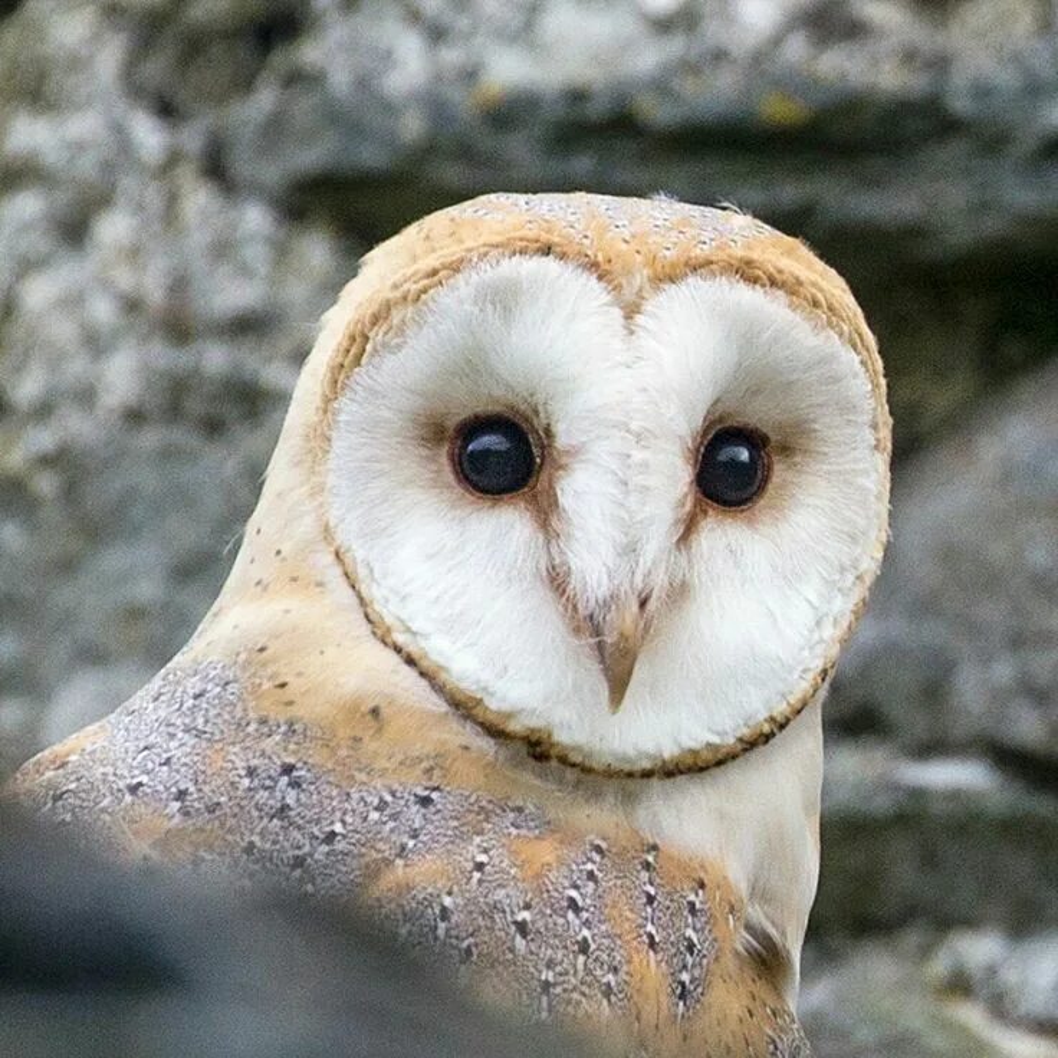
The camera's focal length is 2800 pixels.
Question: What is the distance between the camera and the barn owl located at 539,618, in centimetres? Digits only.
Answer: 38.7

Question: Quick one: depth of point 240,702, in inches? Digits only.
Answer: 15.4

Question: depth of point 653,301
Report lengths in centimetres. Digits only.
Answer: 38.8

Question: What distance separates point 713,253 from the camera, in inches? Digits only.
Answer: 15.5

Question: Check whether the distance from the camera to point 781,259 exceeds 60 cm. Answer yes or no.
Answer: no

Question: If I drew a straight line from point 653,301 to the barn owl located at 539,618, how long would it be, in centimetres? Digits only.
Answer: 4.7

